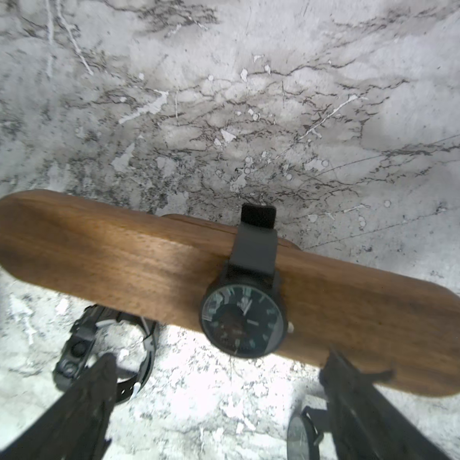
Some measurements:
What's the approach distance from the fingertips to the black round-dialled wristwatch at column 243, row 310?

2.6 centimeters

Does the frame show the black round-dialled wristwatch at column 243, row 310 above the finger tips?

yes

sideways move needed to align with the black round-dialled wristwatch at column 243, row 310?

right 0.9 centimeters

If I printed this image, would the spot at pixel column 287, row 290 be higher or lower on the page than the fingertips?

higher

